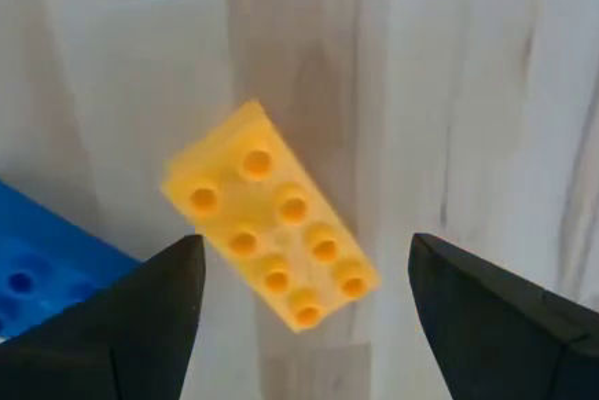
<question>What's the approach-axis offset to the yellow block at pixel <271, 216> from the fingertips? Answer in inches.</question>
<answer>0.3 inches</answer>
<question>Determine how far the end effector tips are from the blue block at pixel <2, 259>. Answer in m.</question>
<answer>0.080 meters</answer>
